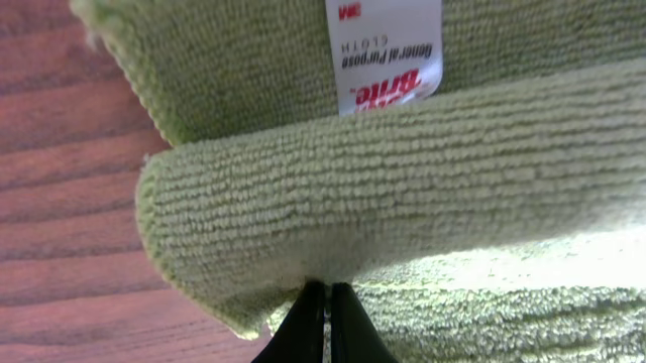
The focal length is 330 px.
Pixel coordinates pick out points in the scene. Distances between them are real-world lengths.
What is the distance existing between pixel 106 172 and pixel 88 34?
32mm

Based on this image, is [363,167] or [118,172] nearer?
[363,167]

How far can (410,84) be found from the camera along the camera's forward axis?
66mm

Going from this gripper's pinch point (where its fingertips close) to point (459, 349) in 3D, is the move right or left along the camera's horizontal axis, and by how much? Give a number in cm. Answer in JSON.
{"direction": "right", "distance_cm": 4.4}

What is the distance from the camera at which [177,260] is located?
6.4 centimetres

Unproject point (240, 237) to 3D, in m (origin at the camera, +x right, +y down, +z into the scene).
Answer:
(-0.016, 0.010, 0.062)

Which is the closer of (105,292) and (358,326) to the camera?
(358,326)

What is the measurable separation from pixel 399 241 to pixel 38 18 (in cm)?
8.3

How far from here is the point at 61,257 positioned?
9.3cm

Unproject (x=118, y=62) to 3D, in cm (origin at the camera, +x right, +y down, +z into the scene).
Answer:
(-4.0, -2.3, 6.3)

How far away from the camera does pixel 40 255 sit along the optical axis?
0.09 metres

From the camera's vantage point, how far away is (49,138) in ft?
0.25

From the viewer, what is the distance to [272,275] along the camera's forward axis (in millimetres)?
69

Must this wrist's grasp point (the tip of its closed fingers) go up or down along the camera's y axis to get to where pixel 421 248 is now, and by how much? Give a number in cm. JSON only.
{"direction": "up", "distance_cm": 2.1}

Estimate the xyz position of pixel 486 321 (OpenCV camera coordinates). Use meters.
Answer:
(0.050, 0.043, 0.101)

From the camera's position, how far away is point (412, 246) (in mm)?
61

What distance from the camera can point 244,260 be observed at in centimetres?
6.4

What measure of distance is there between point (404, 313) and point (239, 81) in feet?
0.27

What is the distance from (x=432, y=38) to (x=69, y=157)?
87 millimetres

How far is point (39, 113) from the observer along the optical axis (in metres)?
0.07

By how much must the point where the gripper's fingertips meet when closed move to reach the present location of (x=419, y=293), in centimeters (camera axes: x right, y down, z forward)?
(2.9, 0.0, 0.4)

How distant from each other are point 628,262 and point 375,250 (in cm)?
7.4

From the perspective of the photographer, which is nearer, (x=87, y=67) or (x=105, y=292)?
(x=87, y=67)

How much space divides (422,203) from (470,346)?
7.3 centimetres

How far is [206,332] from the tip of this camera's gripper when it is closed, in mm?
42
